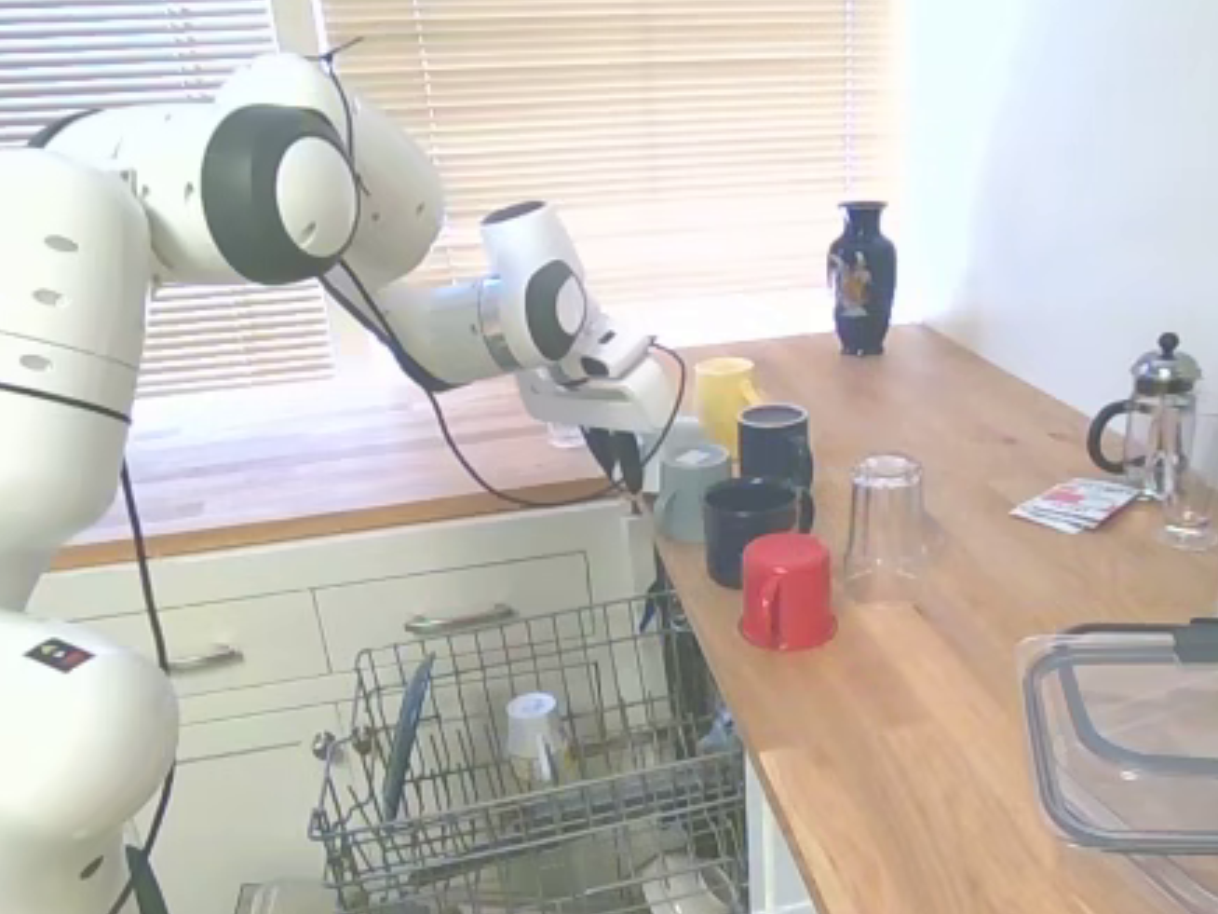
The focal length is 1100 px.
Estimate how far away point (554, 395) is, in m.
1.21
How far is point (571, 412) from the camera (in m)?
1.21
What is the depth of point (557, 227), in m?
1.08
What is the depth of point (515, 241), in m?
1.04
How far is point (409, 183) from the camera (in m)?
0.80
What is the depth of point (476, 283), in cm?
103.0
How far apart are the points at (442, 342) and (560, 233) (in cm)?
16.4
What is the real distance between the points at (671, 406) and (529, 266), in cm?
21.7
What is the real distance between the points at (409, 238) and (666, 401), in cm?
38.2
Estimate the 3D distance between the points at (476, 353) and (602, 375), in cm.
14.1
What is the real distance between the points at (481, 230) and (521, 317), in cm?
12.6
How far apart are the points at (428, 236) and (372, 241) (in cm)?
4.8
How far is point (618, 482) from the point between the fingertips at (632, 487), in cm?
2.0
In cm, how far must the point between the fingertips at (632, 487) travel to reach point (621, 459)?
5.4
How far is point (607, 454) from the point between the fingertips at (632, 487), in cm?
5.5
